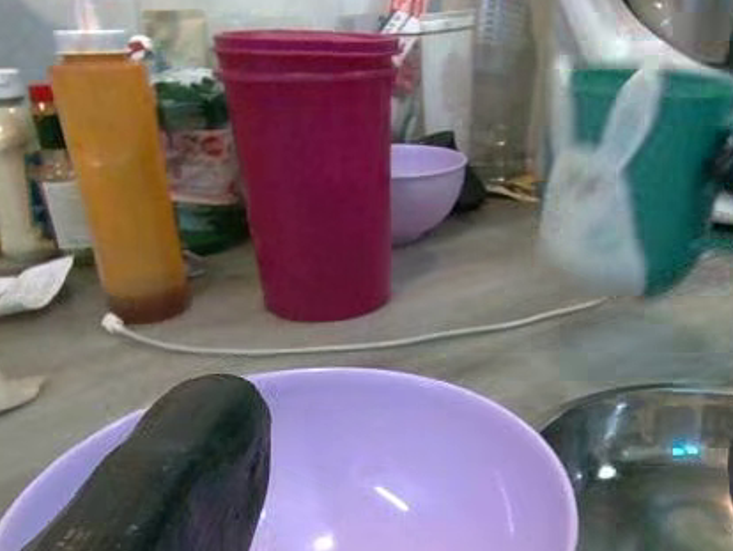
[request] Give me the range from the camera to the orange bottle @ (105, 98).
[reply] About 39.9 cm
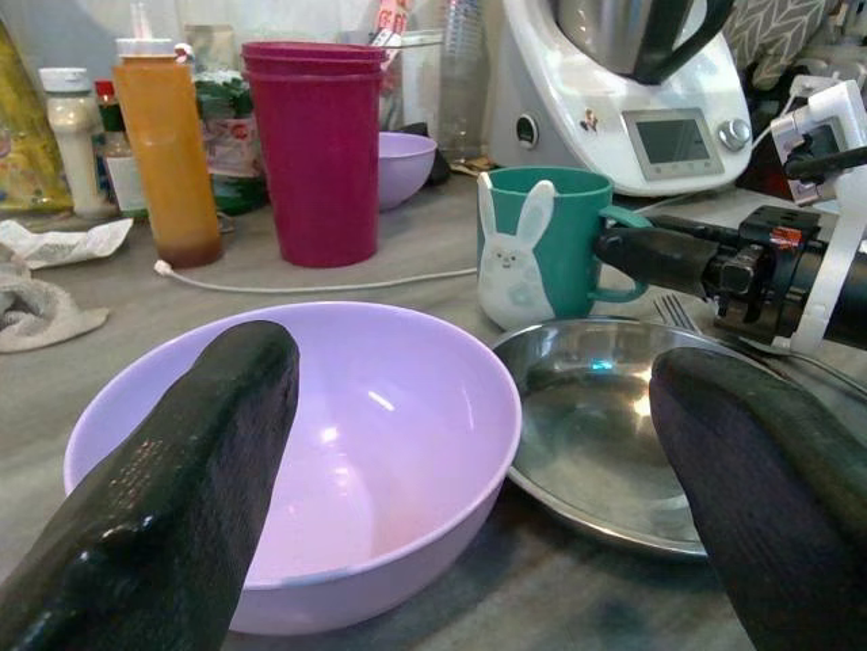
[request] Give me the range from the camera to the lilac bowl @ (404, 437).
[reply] About 23.9 cm
